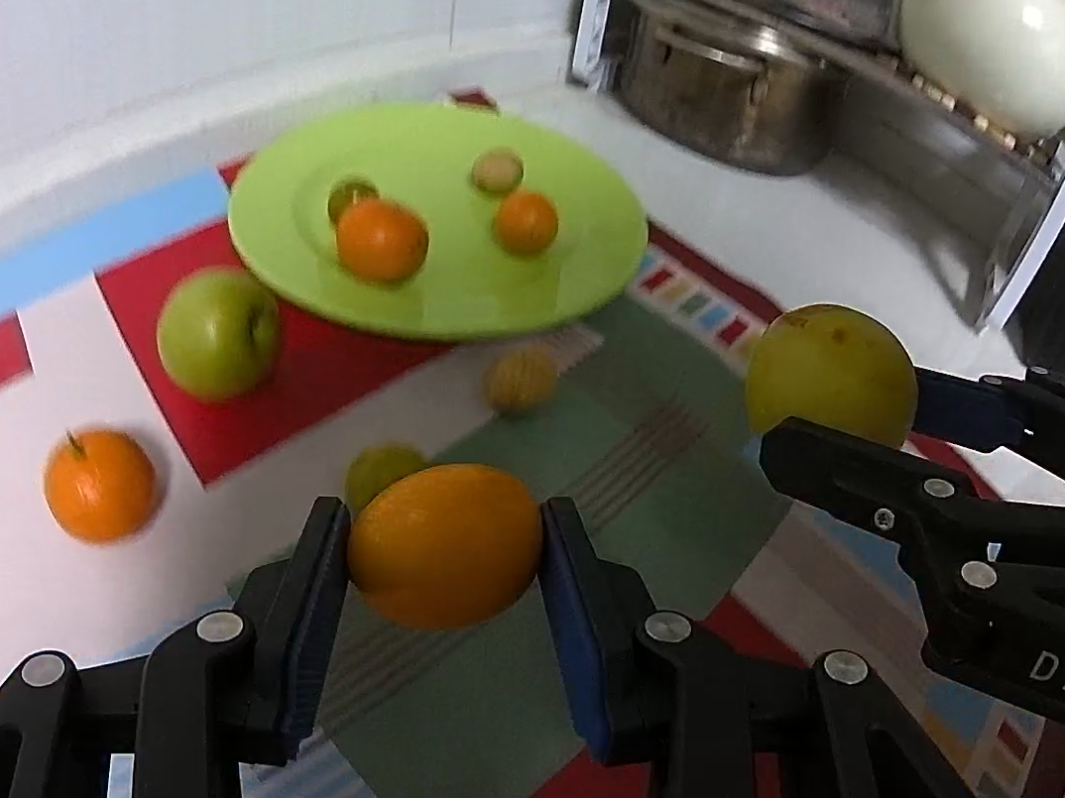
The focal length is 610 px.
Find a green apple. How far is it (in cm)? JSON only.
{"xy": [219, 335], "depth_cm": 20.6}
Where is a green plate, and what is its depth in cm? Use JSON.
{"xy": [549, 290], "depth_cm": 27.2}
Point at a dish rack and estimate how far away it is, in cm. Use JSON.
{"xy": [880, 70], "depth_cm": 28.5}
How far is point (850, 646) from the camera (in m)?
0.169
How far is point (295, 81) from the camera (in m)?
0.348
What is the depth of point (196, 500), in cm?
20.1
